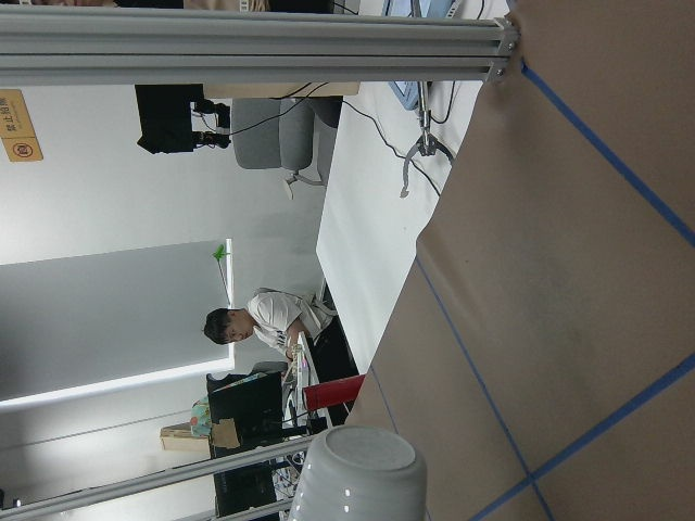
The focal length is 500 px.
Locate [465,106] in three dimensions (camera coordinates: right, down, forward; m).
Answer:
(0.203, -0.265, 0.874)

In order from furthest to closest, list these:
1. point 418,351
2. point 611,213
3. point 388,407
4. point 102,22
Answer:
1. point 388,407
2. point 418,351
3. point 611,213
4. point 102,22

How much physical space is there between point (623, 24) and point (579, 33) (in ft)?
0.171

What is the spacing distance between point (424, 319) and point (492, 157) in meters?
0.351

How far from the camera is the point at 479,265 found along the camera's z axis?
0.718 meters

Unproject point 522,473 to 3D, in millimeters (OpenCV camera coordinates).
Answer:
(238, 295, 687)

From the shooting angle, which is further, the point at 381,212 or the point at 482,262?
the point at 381,212

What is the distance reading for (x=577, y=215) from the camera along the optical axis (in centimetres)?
53.5

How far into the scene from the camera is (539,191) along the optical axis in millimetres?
583

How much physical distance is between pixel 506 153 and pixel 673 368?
0.306 m

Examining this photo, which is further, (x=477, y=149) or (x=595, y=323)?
(x=477, y=149)

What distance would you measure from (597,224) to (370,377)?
801 millimetres

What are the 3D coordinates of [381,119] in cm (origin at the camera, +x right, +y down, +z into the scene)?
(7.8, -33.2, 119.7)

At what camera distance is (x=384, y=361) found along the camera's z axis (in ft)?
3.668

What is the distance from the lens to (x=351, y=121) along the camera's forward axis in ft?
4.536

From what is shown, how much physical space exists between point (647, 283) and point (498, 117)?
275 mm

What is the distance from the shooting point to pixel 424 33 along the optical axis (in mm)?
532

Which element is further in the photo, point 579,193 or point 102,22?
point 579,193

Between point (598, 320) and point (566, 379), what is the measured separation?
0.095 m

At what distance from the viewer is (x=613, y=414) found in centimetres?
52.3

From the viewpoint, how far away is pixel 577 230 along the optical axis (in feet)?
1.764

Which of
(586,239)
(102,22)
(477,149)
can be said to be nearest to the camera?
(102,22)

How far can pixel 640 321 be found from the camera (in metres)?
0.478
